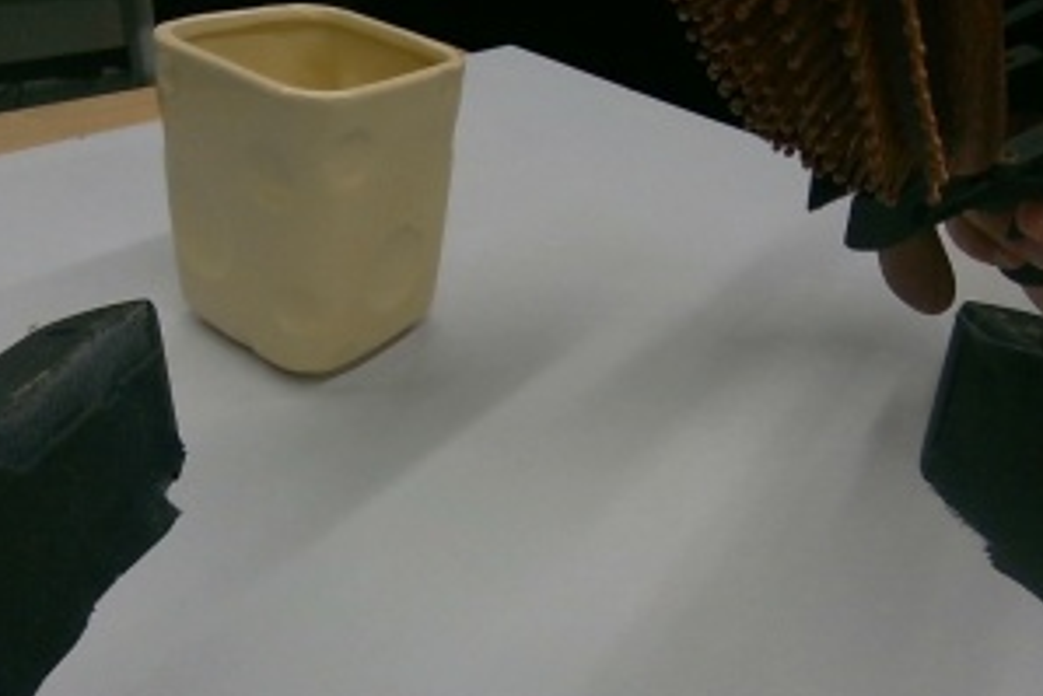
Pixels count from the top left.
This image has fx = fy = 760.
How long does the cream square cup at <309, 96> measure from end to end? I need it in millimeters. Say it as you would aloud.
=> one hundred thirty-eight millimetres
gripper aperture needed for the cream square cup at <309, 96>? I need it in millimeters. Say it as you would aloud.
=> ninety-five millimetres
